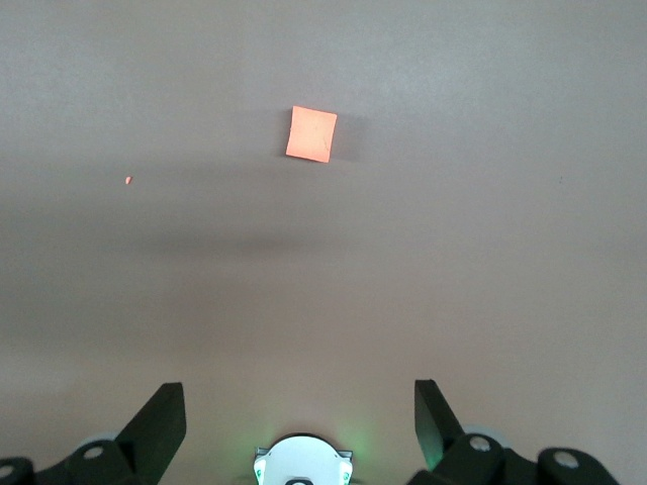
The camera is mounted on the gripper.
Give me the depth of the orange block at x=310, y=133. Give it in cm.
I'd say 54.8 cm.
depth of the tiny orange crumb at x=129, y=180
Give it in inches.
I'd estimate 23.5 in.
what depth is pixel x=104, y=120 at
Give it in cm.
Its depth is about 57.1 cm.
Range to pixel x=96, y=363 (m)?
It's roughly 0.701 m from the lens.
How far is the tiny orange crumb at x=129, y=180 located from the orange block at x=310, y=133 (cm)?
29.0 cm
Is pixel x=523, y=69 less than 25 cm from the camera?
no
